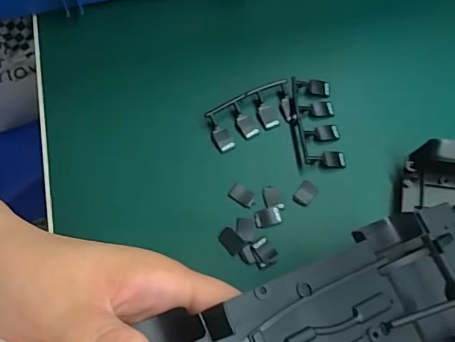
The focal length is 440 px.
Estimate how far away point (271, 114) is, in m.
0.293
